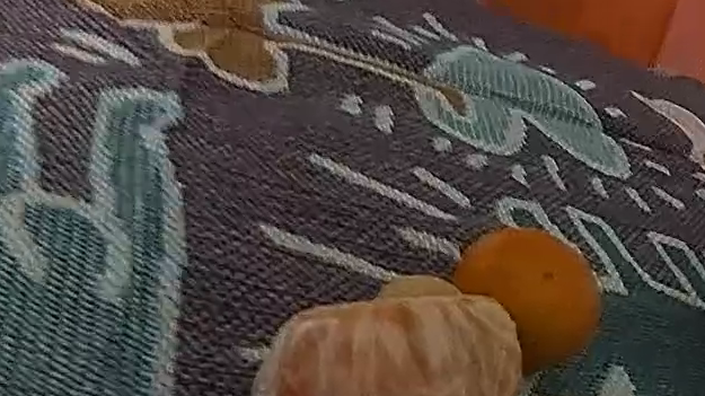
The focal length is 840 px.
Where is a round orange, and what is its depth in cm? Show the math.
Location: (537, 274)
Endpoints: (489, 233), (582, 349)
Apparent span = √((582 − 489)² + (349 − 233)²) = 149 px
Physical span ≈ 4.2 cm
Depth = focal length × physical span ÷ apparent span = 840 × 4.2 ÷ 149 = 23.7 cm
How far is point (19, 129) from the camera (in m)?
0.23
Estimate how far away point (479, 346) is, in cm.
20.5
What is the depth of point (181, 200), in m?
0.23
